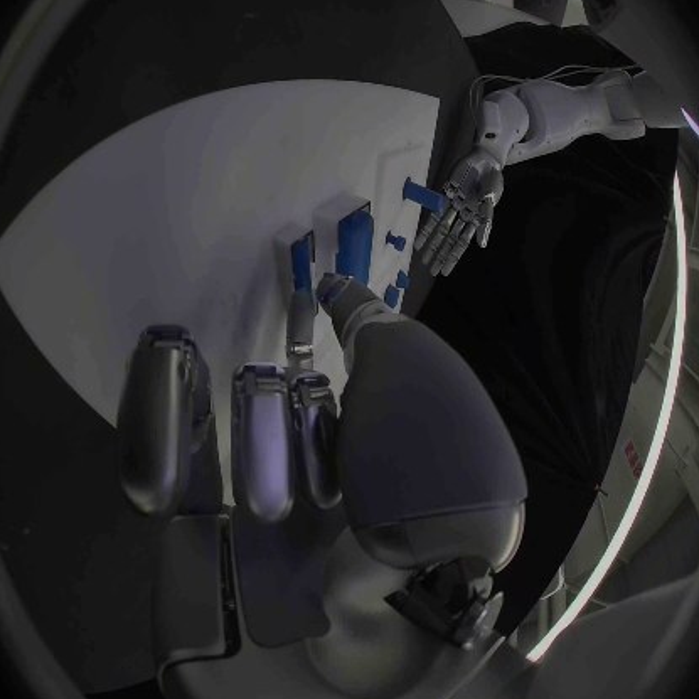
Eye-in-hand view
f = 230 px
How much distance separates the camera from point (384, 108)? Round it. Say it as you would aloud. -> Fifteen centimetres.
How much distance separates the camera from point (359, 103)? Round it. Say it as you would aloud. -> Thirteen centimetres.
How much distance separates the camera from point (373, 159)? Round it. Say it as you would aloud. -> Seventeen centimetres.
